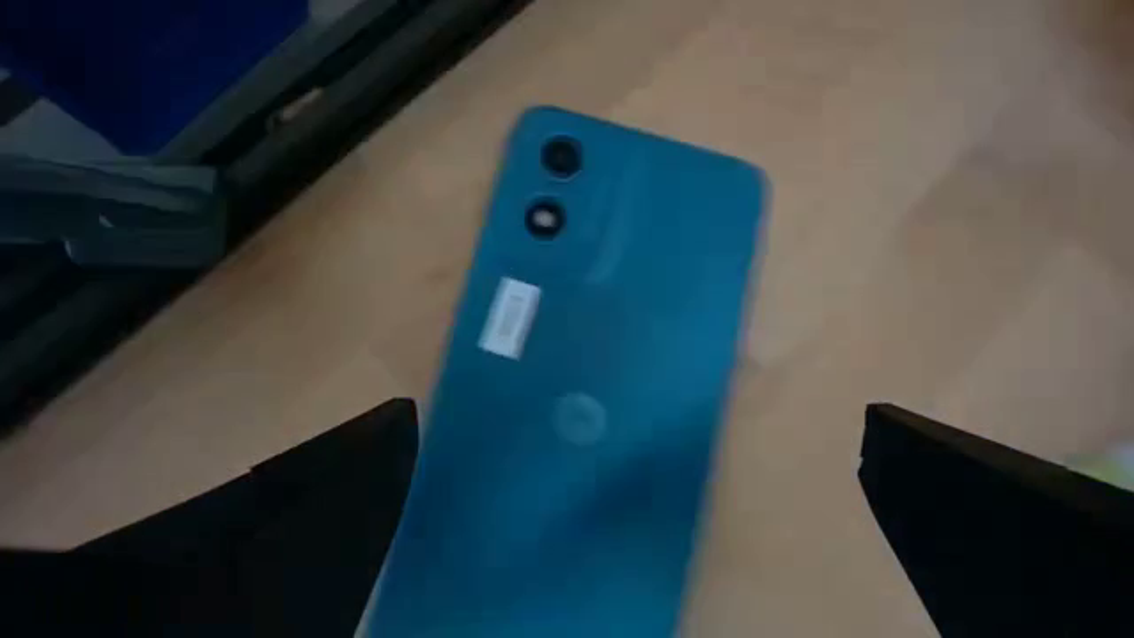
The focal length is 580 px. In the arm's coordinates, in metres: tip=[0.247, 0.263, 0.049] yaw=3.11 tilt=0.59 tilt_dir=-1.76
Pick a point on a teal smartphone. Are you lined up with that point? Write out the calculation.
Teal smartphone: at (594, 371)
Where the gripper would land: (594, 434)
Offset right in the image: about 0.000 m
Offset up in the image: about 0.016 m
Image right, in the arm's axes = (cos(yaw), sin(yaw)) = (cos(3.11), sin(3.11)) = (-1.000, 0.032)
Image up, in the arm's axes = (-sin(yaw), cos(yaw)) = (-0.032, -1.000)
Move = offset right * image right + offset up * image up = 0.000 * (-1.000, 0.032) + 0.016 * (-0.032, -1.000) = (-0.001, -0.016) m
Goal = tip + move = (0.247, 0.263) + (-0.001, -0.016) = (0.246, 0.247) m
Length of the move = sqrt((-0.001)^2 + (-0.016)^2) = 0.016 m
Lined up (within 0.02 m)? 0.016 < 0.02, so yes
